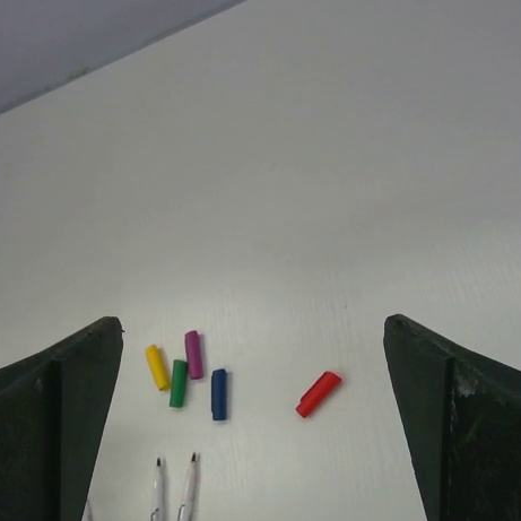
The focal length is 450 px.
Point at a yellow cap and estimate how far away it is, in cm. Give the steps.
Position in the image: (155, 362)
Edges: (149, 346), (165, 389)
Apparent size = sqrt((165 - 149)^2 + (389 - 346)^2) = 46 px
Real size ≈ 4.3 cm
Depth = focal length * real size / apparent size = 450 * 4.3 / 46 = 42.1 cm
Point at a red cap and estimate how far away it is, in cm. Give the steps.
Position in the image: (329, 379)
Edges: (298, 413), (335, 374)
Apparent size = sqrt((335 - 298)^2 + (413 - 374)^2) = 54 px
Real size ≈ 4.0 cm
Depth = focal length * real size / apparent size = 450 * 4.0 / 54 = 33.3 cm
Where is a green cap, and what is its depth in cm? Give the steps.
Position in the image: (177, 366)
Edges: (176, 407), (181, 361)
Apparent size = sqrt((181 - 176)^2 + (407 - 361)^2) = 46 px
Real size ≈ 3.9 cm
Depth = focal length * real size / apparent size = 450 * 3.9 / 46 = 38.2 cm
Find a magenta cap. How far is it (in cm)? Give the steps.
Position in the image: (193, 349)
Edges: (191, 331), (196, 379)
Apparent size = sqrt((196 - 191)^2 + (379 - 331)^2) = 48 px
Real size ≈ 4.2 cm
Depth = focal length * real size / apparent size = 450 * 4.2 / 48 = 39.4 cm
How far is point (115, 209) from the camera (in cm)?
49.8
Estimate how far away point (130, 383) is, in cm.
41.4
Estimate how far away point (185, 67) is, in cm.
53.4
